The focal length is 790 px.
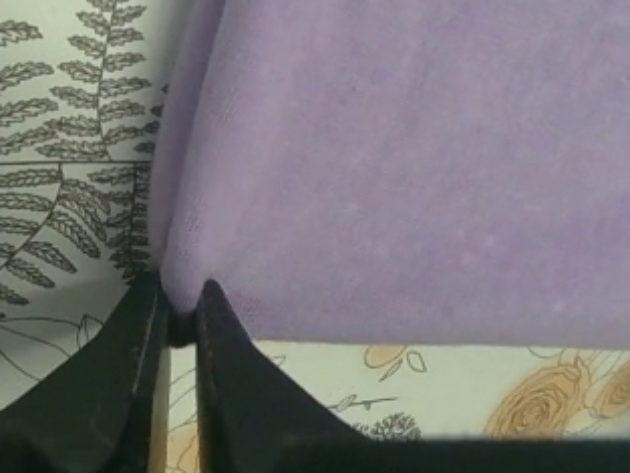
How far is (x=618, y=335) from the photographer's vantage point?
0.229 m

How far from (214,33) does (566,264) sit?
0.115m

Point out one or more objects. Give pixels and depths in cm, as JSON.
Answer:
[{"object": "cloth", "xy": [502, 15], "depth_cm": 15.3}]

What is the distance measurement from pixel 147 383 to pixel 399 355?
0.105 meters

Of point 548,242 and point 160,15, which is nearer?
point 160,15

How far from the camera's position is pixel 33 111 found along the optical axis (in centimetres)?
11.7

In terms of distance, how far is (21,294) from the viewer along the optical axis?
134 millimetres

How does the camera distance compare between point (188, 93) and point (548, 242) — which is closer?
point (188, 93)

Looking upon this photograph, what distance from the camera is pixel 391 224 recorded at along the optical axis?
0.164 meters

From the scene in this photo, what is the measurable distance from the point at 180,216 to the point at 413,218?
55 millimetres

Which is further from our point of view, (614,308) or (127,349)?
(614,308)

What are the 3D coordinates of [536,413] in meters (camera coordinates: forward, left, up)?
(0.252, -0.065, -0.053)

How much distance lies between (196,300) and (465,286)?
71 millimetres

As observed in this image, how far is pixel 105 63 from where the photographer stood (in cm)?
12.0

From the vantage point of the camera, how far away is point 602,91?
0.178 metres

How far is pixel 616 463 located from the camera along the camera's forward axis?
0.118 feet

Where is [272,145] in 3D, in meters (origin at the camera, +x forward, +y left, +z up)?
(0.139, 0.008, 0.016)

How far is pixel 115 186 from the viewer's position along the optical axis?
132 mm
